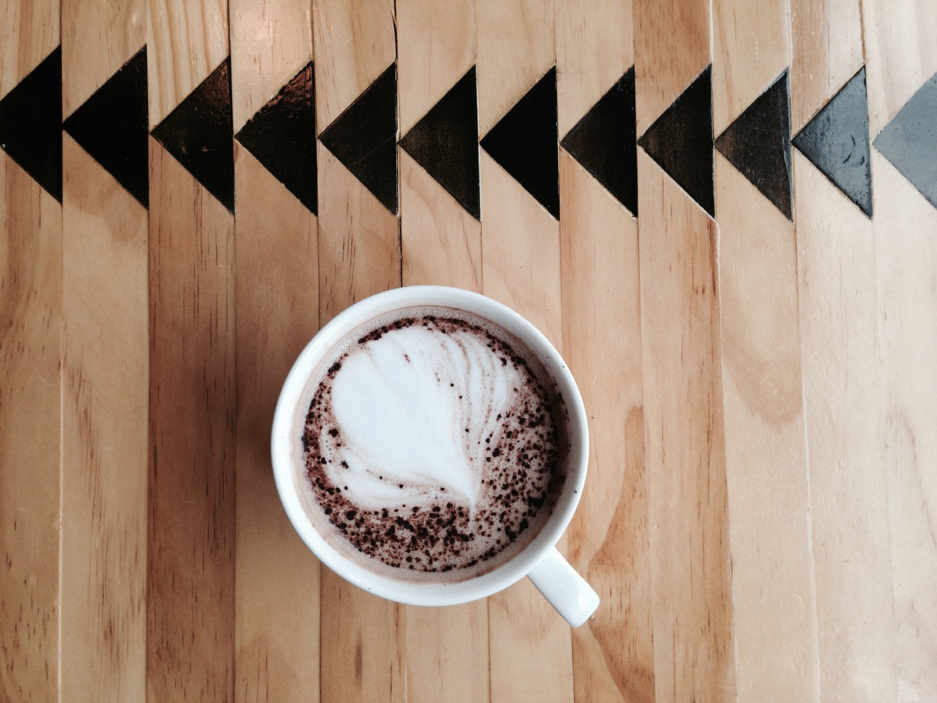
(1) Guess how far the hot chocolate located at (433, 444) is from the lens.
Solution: 10.8 inches
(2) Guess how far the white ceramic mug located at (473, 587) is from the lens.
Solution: 10.1 inches
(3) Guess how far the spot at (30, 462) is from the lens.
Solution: 11.5 inches
